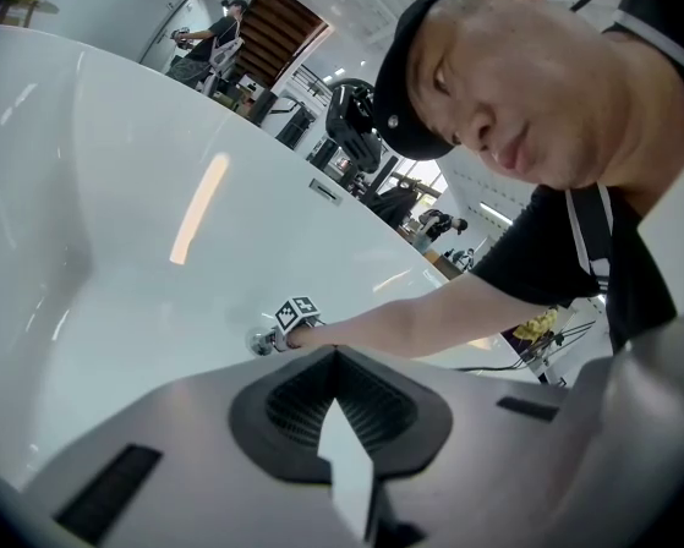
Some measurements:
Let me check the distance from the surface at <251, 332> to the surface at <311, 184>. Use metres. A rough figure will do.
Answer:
0.47m.
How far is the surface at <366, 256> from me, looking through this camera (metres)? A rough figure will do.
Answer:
0.66m.
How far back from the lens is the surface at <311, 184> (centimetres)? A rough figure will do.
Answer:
44cm.
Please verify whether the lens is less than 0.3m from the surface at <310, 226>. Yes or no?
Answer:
No.
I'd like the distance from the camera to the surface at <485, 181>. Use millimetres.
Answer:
3088mm.
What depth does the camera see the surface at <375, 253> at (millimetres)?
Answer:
679mm.
